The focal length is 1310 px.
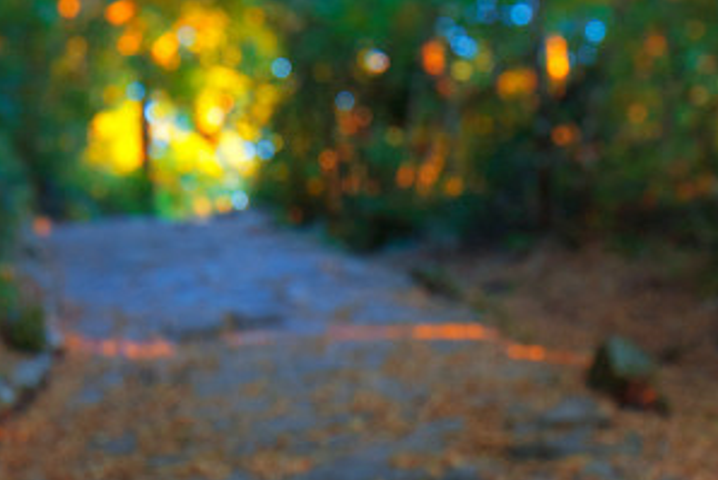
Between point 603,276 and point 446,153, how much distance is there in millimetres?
4913

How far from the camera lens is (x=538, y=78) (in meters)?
13.1

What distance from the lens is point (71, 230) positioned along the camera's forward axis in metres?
18.3

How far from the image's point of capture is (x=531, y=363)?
817 centimetres

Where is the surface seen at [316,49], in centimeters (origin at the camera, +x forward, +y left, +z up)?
(1746, 56, 252)

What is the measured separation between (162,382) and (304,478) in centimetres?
286

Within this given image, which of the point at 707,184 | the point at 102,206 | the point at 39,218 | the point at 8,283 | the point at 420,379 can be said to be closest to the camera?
the point at 420,379

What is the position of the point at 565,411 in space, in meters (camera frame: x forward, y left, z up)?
(6.45, -0.99, -0.83)

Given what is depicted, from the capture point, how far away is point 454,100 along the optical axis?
1654cm

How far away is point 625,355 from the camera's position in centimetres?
705

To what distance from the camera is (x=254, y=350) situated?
9.25 m

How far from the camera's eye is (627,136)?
14.5 meters

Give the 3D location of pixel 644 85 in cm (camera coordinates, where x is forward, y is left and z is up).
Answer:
(1542, -325, 176)

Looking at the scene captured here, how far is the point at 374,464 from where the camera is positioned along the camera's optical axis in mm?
5808

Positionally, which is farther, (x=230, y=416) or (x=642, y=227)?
(x=642, y=227)

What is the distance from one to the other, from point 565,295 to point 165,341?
3.76 metres

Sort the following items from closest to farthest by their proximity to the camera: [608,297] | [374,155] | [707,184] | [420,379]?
[420,379]
[608,297]
[707,184]
[374,155]

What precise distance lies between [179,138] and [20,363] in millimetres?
31140

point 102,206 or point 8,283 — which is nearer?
point 8,283

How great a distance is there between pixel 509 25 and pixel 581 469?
9.96 meters

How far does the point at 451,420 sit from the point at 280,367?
6.86ft

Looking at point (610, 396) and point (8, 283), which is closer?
point (610, 396)

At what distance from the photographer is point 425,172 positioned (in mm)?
16792
